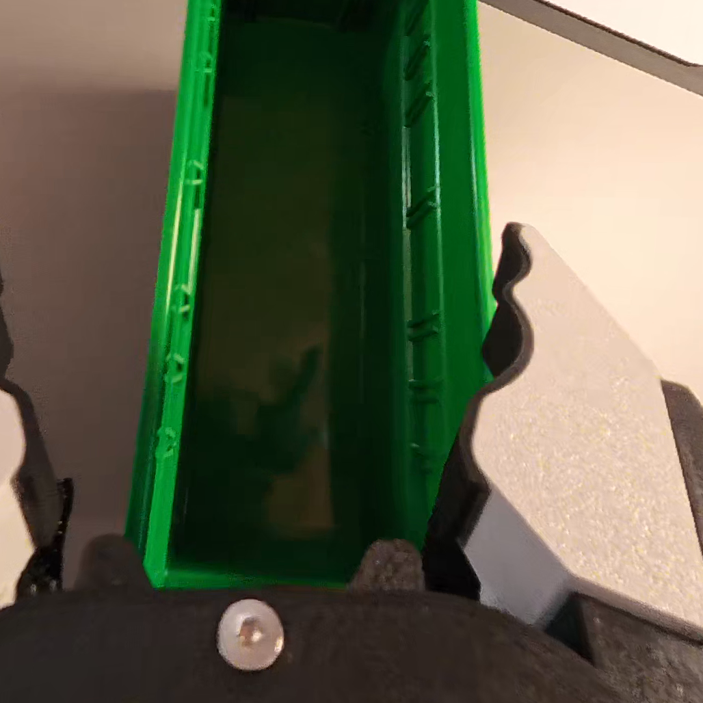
Depth of the spot at pixel (167, 483) from the viewer?
Options: 176 millimetres | 654 millimetres | 339 millimetres
176 millimetres
What's the camera-distance offset of the spot at pixel (81, 117) beyond the spot at pixel (356, 106)?
Options: 28 millimetres | 11 millimetres | 17 millimetres | 45 millimetres
45 millimetres
How far does the camera sit from the single green bin at (313, 204)?
Options: 161 millimetres | 269 millimetres
269 millimetres
Does the spot at pixel (528, 174) or the spot at pixel (279, 506) sit farther from the camera?
Options: the spot at pixel (528, 174) | the spot at pixel (279, 506)
the spot at pixel (528, 174)
I'd like the distance from the camera to the spot at pixel (351, 275).
Options: 428 millimetres | 268 millimetres
268 millimetres
Please tell me the depth of the spot at pixel (612, 539) as seen from the camera.
Options: 74 millimetres | 9 millimetres | 18 millimetres | 36 millimetres
74 millimetres
